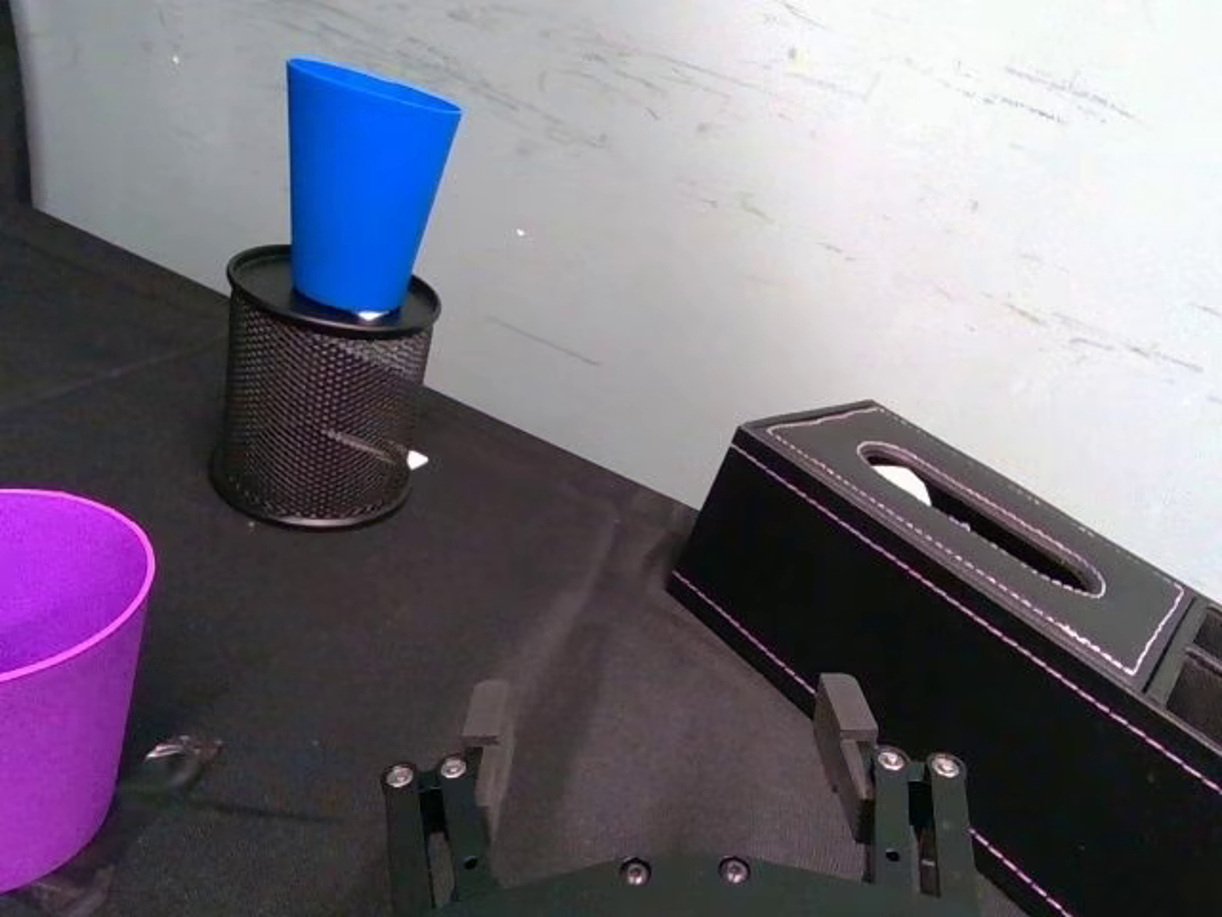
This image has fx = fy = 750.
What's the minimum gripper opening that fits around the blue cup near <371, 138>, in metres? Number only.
0.052
